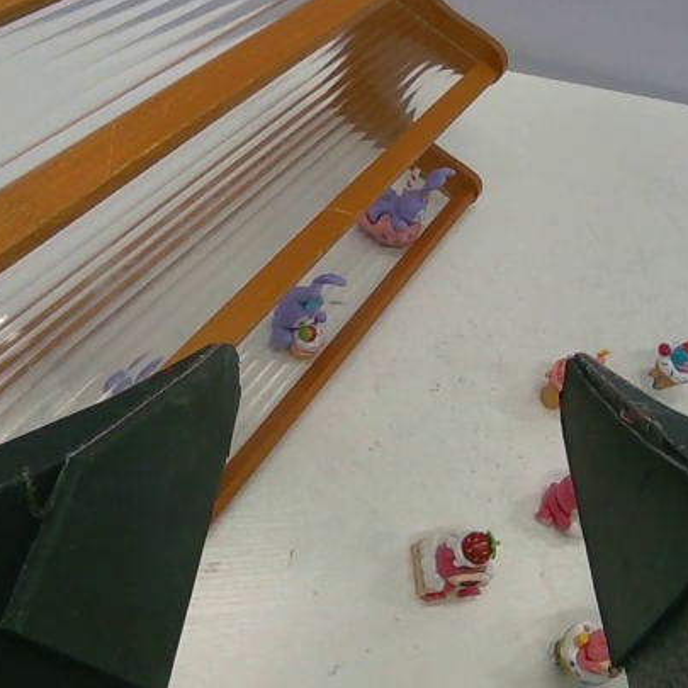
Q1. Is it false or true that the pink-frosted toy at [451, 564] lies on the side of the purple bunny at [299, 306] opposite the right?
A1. false

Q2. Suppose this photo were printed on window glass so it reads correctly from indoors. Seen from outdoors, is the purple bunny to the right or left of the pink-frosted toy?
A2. right

